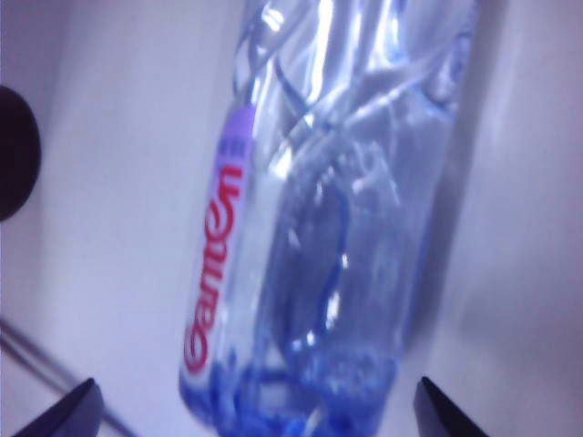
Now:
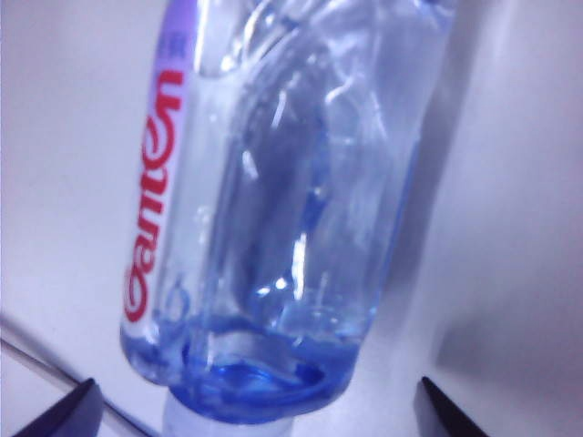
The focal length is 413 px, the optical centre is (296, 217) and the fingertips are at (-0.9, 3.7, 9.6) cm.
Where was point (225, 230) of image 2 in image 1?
[272, 293]
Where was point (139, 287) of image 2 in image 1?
[200, 342]
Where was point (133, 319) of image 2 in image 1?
[193, 371]
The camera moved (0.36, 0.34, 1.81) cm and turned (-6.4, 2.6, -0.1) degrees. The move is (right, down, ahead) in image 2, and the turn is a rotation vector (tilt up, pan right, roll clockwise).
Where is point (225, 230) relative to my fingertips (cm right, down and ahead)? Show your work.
In image 1: (272, 293)
Lens distortion: small
Corrected for the turn = (272, 293) rotated by (6.4, -2.6, 0.1) degrees = (253, 246)
Shift in x = 253 - 225 = 28 px
Pixels from centre = 253 - 296 = -43 px
Depth = (focal length * move right - pixels from centre * move ahead) / shift = (413 * 0.36 - (-43) * 1.81) / 28 = (148.68 - (-77.83)) / 28 = 226.51 / 28 = 8.1 cm
Right of the camera = (x - centre x) * depth / focal length = (225 - 296) * 8.1 / 413 = -1.4 cm
Down from the camera = (y - centre y) * depth / focal length = (230 - 217) * 8.1 / 413 = 0.3 cm
Offset = (right, down, depth) - fingertips = (-1.4, 0.3, 8.1) - (-0.9, 3.7, 9.6) = (-0.5, -3.4, -1.5) cm
If I closed now, would that point be between the fingertips? no
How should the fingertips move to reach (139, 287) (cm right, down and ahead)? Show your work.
In image 1: (200, 342)
Lens distortion: small
Corrected for the turn = (200, 342) rotated by (6.4, -2.6, 0.1) degrees = (183, 294)
Shift in x = 183 - 139 = 44 px
Pixels from centre = 183 - 296 = -113 px
Depth = (focal length * move right - pixels from centre * move ahead) / shift = (413 * 0.36 - (-113) * 1.81) / 44 = (148.68 - (-204.53)) / 44 = 353.21 / 44 = 8.0 cm
Right of the camera = (x - centre x) * depth / focal length = (139 - 296) * 8.0 / 413 = -3.0 cm
Down from the camera = (y - centre y) * depth / focal length = (287 - 217) * 8.0 / 413 = 1.4 cm
Offset = (right, down, depth) - fingertips = (-3.0, 1.4, 8.0) - (-0.9, 3.7, 9.6) = (-2.1, -2.3, -1.6) cm
If I closed now, would that point be between the fingertips? no
